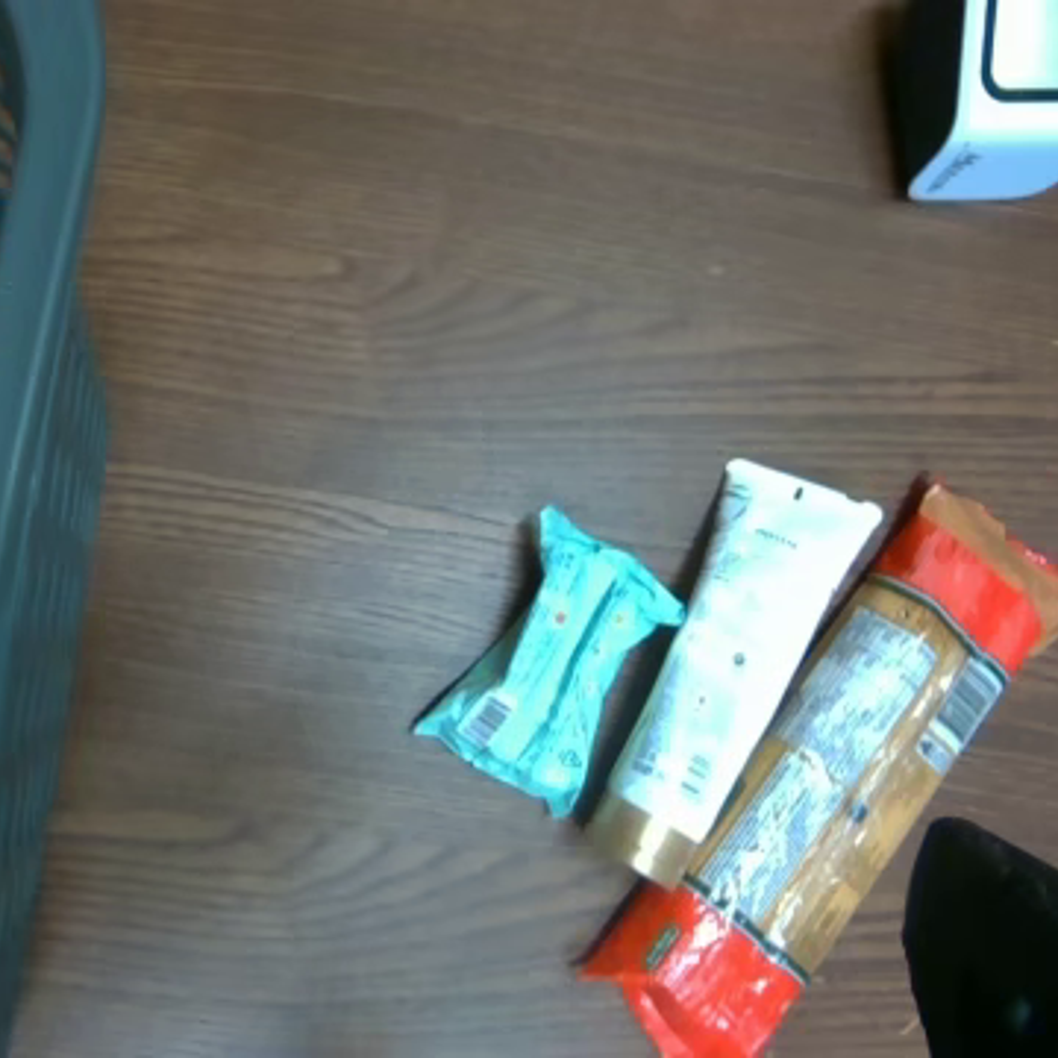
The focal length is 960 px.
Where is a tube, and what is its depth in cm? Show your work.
Position in the image: (794, 527)
Edge pixels: (620, 860), (808, 484)
Apparent span = sqrt((808 - 620)^2 + (860 - 484)^2) = 420 px
Real span ≈ 20.6 cm
Distance from the camera = focal length * real span / apparent span = 960 * 20.6 / 420 = 47.1 cm
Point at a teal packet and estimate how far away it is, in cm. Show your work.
Position in the image: (515, 718)
Edge pixels: (490, 774), (621, 551)
Apparent span = sqrt((621 - 490)^2 + (774 - 551)^2) = 259 px
Real span ≈ 12.1 cm
Distance from the camera = focal length * real span / apparent span = 960 * 12.1 / 259 = 44.8 cm
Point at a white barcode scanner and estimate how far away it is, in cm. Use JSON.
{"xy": [1012, 63], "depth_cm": 46.4}
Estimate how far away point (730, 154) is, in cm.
52.1
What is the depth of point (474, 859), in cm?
45.9
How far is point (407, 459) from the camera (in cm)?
48.1
